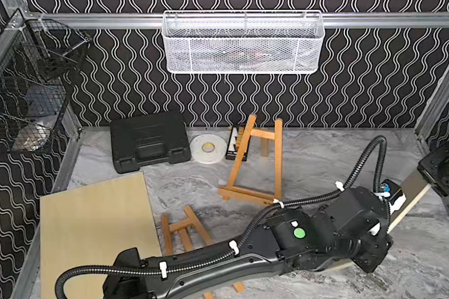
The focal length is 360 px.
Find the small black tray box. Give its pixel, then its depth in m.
(230, 154), 1.143 m
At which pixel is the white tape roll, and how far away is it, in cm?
(205, 148), 117.9 cm
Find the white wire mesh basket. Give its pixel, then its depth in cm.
(261, 38), 61.1 cm
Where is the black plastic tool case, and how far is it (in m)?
(136, 142), 1.120 m
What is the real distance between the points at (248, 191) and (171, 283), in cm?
58.0
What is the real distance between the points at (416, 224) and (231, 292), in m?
0.548
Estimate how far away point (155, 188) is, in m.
1.079
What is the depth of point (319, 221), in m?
0.534
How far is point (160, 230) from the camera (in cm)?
98.5
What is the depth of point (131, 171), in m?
1.108
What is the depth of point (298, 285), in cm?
90.5
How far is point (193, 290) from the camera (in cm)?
45.7
